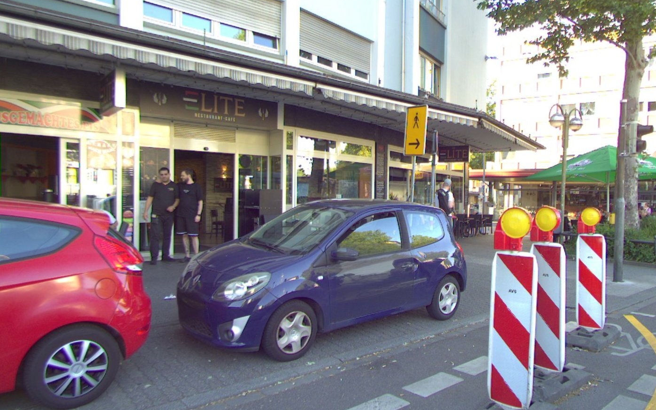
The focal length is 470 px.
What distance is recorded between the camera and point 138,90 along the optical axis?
9.17m

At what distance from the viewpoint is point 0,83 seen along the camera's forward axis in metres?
8.00

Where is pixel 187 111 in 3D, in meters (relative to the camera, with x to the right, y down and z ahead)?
(-2.82, -1.82, 9.77)

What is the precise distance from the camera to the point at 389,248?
522 centimetres

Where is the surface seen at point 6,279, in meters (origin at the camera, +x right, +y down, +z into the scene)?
(-2.08, 0.47, 3.24)

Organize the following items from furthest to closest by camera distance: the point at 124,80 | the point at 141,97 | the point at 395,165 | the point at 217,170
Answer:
the point at 217,170
the point at 395,165
the point at 141,97
the point at 124,80

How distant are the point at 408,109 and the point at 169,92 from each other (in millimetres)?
4738

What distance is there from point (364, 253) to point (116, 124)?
578 cm

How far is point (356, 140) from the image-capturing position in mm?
12982

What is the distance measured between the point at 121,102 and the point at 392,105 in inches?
209

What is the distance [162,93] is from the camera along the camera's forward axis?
944cm

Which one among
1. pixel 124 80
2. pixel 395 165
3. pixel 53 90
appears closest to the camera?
pixel 124 80

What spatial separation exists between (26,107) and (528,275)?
9.39m

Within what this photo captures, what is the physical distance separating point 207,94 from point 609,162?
1135cm

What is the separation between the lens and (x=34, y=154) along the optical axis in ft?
44.1

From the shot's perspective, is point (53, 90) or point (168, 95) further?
point (168, 95)

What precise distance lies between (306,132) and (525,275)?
236 inches

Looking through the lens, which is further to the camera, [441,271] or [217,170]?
[217,170]

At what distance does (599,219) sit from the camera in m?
14.2

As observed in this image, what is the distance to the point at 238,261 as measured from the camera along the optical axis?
4.60 meters

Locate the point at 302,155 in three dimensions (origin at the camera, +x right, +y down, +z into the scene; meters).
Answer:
(-0.62, -1.21, 11.98)

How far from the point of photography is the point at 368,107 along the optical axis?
11725 millimetres

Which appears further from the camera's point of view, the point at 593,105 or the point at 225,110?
the point at 593,105
